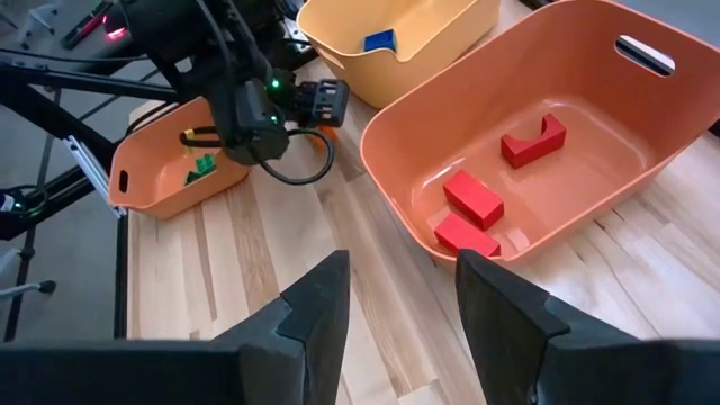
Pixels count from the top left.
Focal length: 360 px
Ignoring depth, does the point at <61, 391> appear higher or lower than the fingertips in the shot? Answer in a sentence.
The point at <61, 391> is lower in the shot.
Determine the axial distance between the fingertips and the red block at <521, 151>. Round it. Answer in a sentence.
Along the tool axis, the red block at <521, 151> sits beyond the tool tip by 29 cm.
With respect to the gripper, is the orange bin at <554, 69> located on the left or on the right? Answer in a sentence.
In the photo, the orange bin at <554, 69> is found to the right of the gripper.
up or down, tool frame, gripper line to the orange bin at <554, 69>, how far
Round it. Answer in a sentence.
To line the gripper up with the orange bin at <554, 69> in its own frame, it must move 6 cm up.
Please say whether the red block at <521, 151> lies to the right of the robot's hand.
yes
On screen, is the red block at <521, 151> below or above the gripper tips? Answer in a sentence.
The red block at <521, 151> appears above the gripper tips in the camera image.
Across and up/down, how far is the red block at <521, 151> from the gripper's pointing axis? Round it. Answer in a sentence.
In the gripper's frame, pointing the fingers straight at the red block at <521, 151> calls for a shift of 16 cm right and 3 cm down.
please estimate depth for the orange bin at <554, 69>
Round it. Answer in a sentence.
The orange bin at <554, 69> has a depth from the camera of 41 cm.
